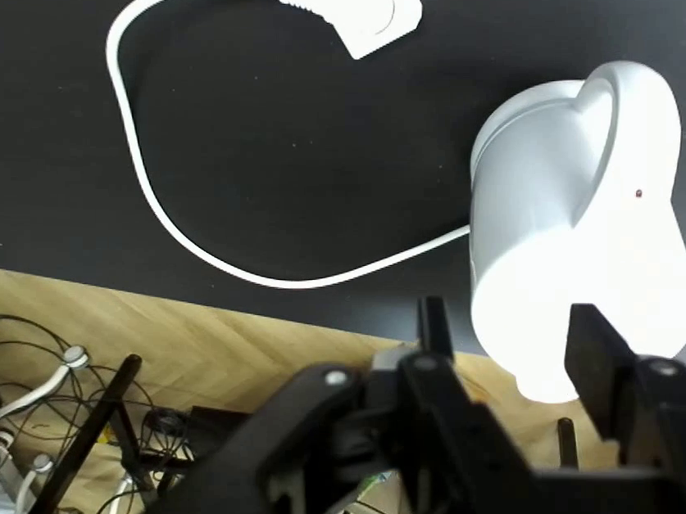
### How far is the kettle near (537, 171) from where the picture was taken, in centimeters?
33.7cm

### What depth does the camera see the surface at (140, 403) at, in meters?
2.027m

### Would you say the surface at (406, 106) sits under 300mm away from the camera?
no

